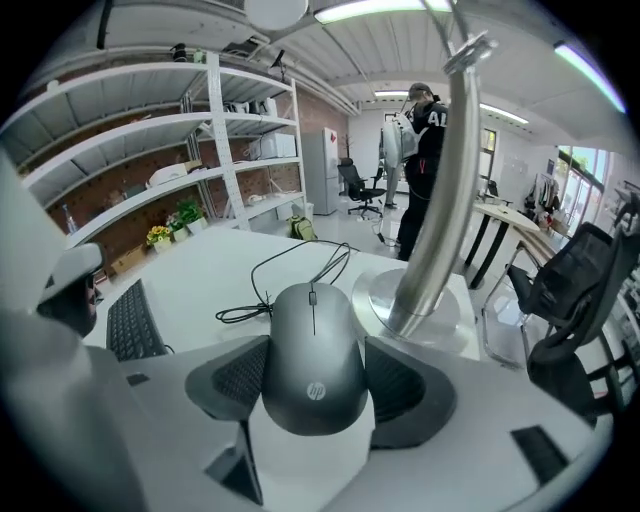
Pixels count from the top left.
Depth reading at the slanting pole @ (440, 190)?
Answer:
0.084 metres
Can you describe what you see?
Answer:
Your gripper is around a grey computer mouse at a white table with a keyboard and a metal pole, in a bright room with shelves, office chairs and a person in dark clothes standing in the background.
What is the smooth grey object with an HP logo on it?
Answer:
It is a computer mouse.
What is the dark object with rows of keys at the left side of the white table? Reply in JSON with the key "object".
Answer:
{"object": "keyboard"}
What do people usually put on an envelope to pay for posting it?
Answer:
A postage stamp
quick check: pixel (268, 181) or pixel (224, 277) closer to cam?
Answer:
pixel (224, 277)
